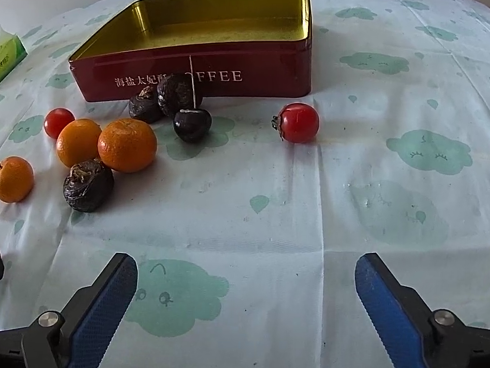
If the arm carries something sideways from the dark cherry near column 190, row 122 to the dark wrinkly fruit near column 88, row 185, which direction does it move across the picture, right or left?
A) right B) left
B

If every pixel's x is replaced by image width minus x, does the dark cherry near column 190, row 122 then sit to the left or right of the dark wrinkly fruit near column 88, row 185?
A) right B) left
B

